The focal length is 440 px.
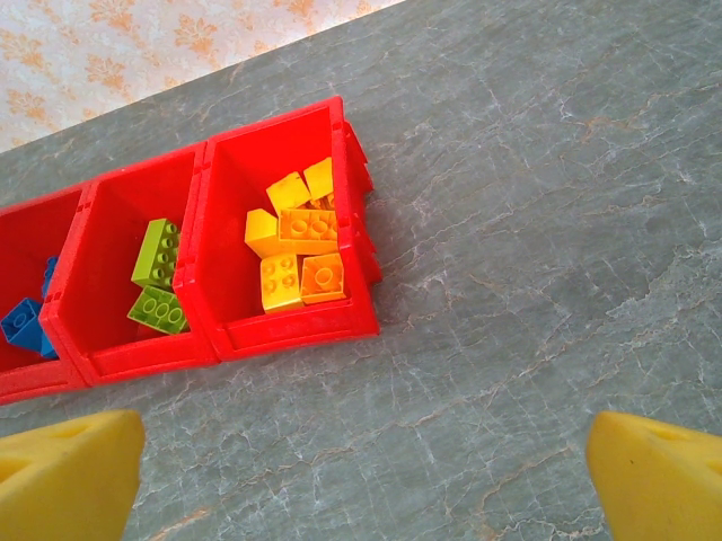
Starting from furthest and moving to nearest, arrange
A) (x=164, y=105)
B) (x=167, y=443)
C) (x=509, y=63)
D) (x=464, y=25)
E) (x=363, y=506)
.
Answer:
(x=164, y=105) > (x=464, y=25) > (x=509, y=63) > (x=167, y=443) > (x=363, y=506)

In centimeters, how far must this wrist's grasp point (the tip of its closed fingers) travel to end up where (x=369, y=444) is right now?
21.0

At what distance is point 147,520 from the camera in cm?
31.2

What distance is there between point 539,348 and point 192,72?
0.554m

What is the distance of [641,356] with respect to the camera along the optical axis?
260 mm

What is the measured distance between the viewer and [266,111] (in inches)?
19.45

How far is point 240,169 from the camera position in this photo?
38.0cm

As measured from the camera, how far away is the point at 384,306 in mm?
332

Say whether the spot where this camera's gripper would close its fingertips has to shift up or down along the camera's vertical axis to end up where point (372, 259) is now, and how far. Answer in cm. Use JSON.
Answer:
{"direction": "up", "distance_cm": 4.0}

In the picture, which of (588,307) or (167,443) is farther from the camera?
(167,443)

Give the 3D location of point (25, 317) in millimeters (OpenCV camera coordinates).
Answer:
(-307, 46, 393)

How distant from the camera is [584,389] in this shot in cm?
26.2

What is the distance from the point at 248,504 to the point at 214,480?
33 mm

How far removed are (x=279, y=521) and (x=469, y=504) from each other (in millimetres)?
123

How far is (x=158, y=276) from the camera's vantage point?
1.243 ft

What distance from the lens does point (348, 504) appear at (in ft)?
0.899

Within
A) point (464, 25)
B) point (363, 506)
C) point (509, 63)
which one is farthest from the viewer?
point (464, 25)

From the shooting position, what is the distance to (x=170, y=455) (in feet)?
1.082

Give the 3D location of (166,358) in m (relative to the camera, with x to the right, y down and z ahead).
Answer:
(-0.148, 0.068, 0.326)

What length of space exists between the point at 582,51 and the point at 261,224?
32.0 centimetres

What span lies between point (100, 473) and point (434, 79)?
0.432 m

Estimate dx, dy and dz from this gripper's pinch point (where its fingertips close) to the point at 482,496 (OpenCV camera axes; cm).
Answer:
(6.7, 9.8, 16.0)

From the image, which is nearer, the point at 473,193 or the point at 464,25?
the point at 473,193

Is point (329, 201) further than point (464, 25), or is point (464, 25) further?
point (464, 25)

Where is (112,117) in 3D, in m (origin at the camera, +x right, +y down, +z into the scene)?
(-0.350, -0.206, 0.604)

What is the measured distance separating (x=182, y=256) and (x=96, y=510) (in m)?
0.251

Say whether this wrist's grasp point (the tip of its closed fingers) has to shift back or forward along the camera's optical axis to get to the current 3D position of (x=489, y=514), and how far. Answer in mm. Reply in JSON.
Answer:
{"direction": "forward", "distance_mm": 154}
